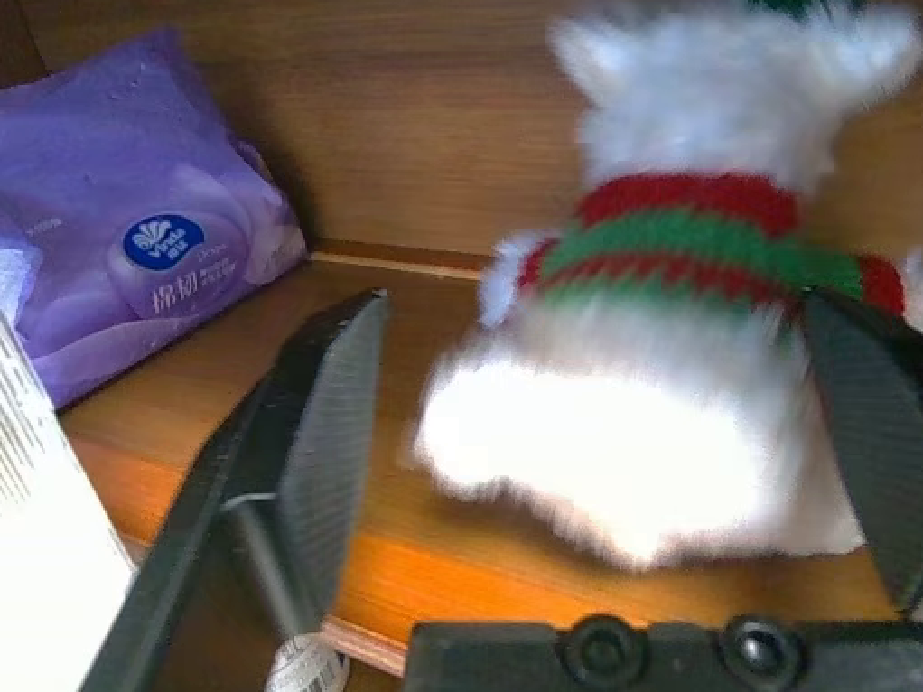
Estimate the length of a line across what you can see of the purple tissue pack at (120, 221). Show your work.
Actual size ~ 10.3 cm
Opposite edges: (35, 81), (187, 331)
Size in the image = sqrt((187 - 35)**2 + (331 - 81)**2) = 293 px
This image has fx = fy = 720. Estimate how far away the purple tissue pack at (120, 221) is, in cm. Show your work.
Distance from the camera = focal length * actual size / size in the image = 720 * 10.3 / 293 = 25.3 cm
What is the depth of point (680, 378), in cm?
11.3
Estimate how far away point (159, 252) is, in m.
0.26
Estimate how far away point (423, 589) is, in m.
0.14
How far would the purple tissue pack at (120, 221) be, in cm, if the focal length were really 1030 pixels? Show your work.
Distance from the camera = focal length * actual size / size in the image = 1030 * 10.3 / 293 = 36.2 cm
